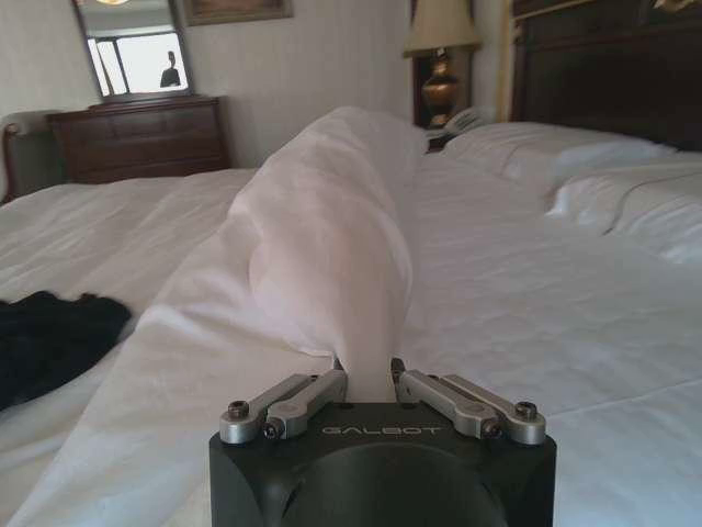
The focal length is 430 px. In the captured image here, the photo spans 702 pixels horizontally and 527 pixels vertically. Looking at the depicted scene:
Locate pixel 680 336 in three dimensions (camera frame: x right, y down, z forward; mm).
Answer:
(451, 94, 573)

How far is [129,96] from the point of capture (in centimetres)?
330.1

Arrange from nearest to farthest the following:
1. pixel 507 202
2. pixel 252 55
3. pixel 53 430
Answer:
1. pixel 53 430
2. pixel 507 202
3. pixel 252 55

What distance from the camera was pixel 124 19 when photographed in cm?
311.0

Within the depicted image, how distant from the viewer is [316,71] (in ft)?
11.43

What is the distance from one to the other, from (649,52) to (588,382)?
1283mm

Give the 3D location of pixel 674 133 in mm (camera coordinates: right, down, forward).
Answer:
(973, -396, 1261)

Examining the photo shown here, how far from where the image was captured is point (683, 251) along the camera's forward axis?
0.76 metres

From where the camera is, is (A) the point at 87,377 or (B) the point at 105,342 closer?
(A) the point at 87,377

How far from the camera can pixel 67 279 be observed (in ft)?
2.75

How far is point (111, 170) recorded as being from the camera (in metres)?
3.07

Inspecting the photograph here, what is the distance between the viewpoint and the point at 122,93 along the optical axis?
10.799 feet

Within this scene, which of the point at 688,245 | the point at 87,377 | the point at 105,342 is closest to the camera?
the point at 87,377

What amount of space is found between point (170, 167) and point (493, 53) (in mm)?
2274

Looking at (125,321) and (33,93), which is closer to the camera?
(125,321)

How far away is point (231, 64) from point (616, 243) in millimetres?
3275

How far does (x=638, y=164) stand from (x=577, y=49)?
771 mm

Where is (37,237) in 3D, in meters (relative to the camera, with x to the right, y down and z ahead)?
(-0.803, -0.076, 1.111)

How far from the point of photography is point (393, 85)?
11.857 feet

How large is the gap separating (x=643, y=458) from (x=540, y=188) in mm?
980

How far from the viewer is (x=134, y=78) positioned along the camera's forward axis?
3272mm

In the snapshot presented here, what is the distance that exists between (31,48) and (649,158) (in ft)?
12.80
